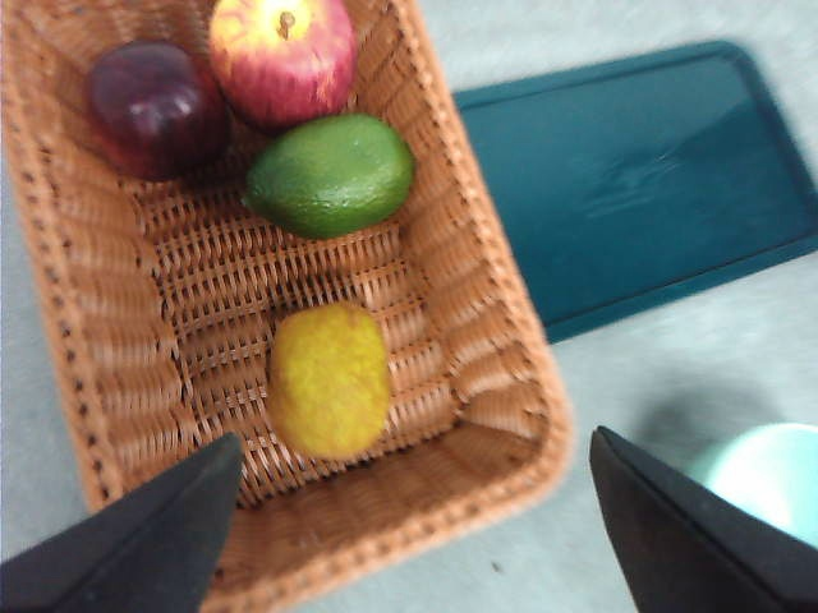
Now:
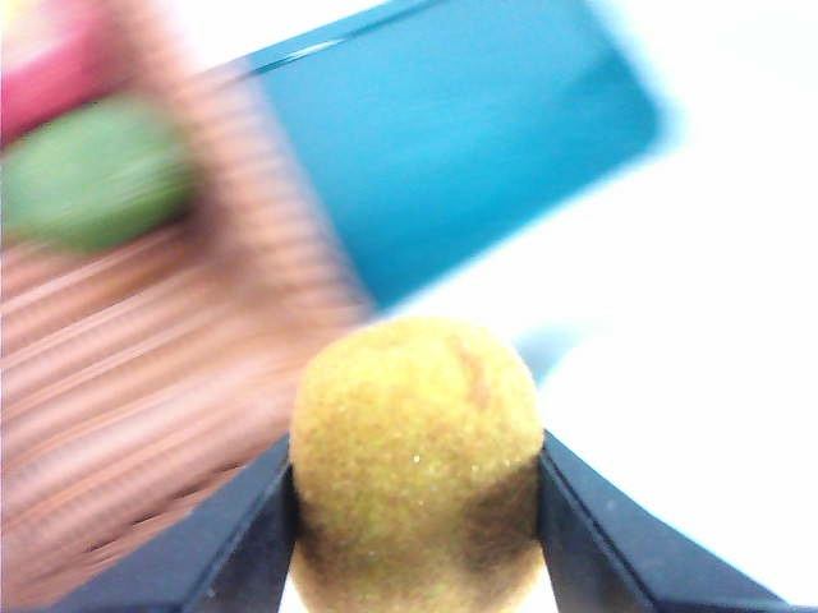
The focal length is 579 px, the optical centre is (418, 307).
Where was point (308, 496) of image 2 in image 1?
moved
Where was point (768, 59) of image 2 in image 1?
out of view
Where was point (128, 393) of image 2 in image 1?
hidden
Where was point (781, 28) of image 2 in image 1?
out of view
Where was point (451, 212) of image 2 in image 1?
[622, 264]
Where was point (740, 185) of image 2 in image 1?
out of view
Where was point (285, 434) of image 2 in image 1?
moved
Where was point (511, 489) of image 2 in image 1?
moved
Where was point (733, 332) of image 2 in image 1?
out of view
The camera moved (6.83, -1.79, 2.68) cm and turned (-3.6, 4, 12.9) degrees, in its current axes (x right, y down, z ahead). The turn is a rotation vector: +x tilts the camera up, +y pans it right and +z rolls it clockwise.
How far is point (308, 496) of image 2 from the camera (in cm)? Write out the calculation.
In image 1: it moved, so can't triangulate
Depth by eye ≈ 9.7 cm
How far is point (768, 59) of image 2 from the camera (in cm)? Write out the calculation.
In image 1: out of view, so can't triangulate
Depth by eye ≈ 41.3 cm
